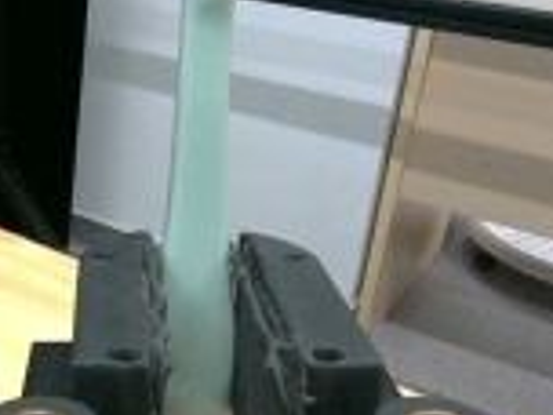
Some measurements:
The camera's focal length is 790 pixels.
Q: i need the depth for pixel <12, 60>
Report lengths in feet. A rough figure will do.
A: Around 5 feet.
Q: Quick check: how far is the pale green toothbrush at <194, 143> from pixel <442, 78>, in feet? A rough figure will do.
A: Somewhere around 5 feet.
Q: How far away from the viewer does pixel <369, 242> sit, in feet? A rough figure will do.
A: Roughly 5 feet from the viewpoint.
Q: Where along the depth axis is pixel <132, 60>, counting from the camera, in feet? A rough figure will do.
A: Close to 5 feet.
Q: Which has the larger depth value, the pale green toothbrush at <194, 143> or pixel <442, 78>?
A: Pixel <442, 78> is further.
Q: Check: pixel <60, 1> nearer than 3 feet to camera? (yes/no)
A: No.
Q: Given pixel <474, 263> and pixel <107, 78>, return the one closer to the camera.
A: Pixel <107, 78>, I think.
